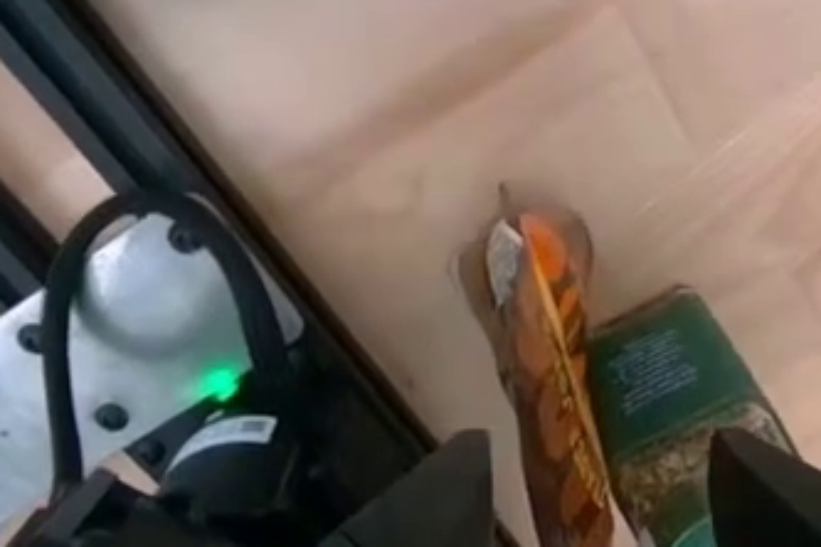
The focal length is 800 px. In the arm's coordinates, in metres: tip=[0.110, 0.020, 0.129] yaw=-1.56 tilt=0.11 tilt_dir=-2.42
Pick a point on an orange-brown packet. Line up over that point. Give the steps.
Orange-brown packet: at (553, 417)
Spot straight below the gripper: (556, 326)
Gap right in the image ≈ -0.001 m
Gap up in the image ≈ -0.016 m
Image right, in the arm's axes = (cos(yaw), sin(yaw)) = (cos(-1.56), sin(-1.56)) = (0.011, -1.000)
Image up, in the arm's axes = (-sin(yaw), cos(yaw)) = (1.000, 0.011)
Move = gap right · image right + gap up · image up = -0.001 · (0.011, -1.000) + (-0.016) · (1.000, 0.011) = (-0.016, 0.001) m
Goal = tip + move = (0.110, 0.020) + (-0.016, 0.001) = (0.094, 0.021) m
Distance to move = √((-0.016)² + 0.001²) = 0.016 m
Lined up before moving (within 0.02 m)? 0.016 < 0.02, so yes
